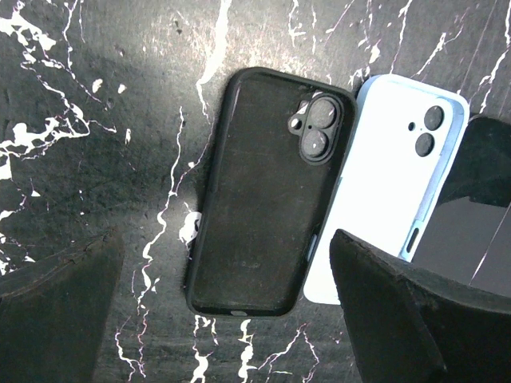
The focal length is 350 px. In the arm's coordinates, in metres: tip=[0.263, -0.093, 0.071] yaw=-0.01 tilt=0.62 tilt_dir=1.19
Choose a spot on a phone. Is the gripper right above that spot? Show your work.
Phone: pixel (287, 115)
Where the gripper would land: (203, 199)
Error right in the image ≈ 0.050 m
Error up in the image ≈ 0.046 m
Image right, in the arm's axes = (cos(yaw), sin(yaw)) = (cos(-0.01), sin(-0.01)) = (1.000, -0.010)
Image up, in the arm's axes = (-sin(yaw), cos(yaw)) = (0.010, 1.000)
Move = error right × image right + error up × image up = 0.050 × (1.000, -0.010) + 0.046 × (0.010, 1.000) = (0.050, 0.045) m
Goal = tip + move = (0.263, -0.093) + (0.050, 0.045) = (0.313, -0.048) m
Distance to move = √(0.050² + 0.045²) = 0.067 m
Lined up (within 0.02 m)? 0.067 ≥ 0.02, so no
